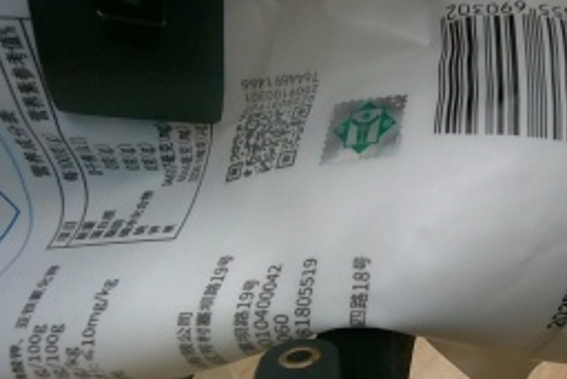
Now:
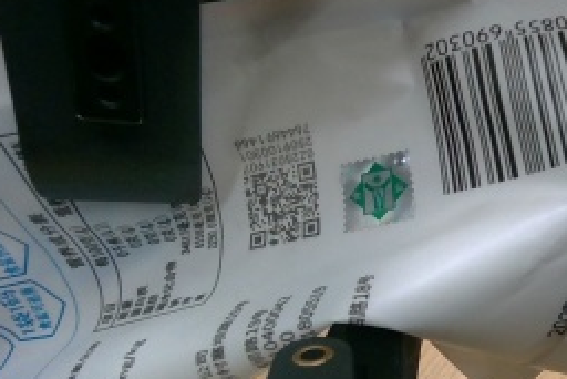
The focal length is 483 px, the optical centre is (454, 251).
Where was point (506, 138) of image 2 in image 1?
moved
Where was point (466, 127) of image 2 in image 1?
moved
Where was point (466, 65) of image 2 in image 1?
moved
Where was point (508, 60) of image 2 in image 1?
moved
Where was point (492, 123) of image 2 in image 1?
moved
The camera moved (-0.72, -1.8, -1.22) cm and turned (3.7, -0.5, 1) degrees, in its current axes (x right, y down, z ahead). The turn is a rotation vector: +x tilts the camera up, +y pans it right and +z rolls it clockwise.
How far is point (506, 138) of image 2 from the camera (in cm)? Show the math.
In image 1: it moved, so can't triangulate
Depth ≈ 7.5 cm
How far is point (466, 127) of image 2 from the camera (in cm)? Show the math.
In image 1: it moved, so can't triangulate
Depth ≈ 7.6 cm
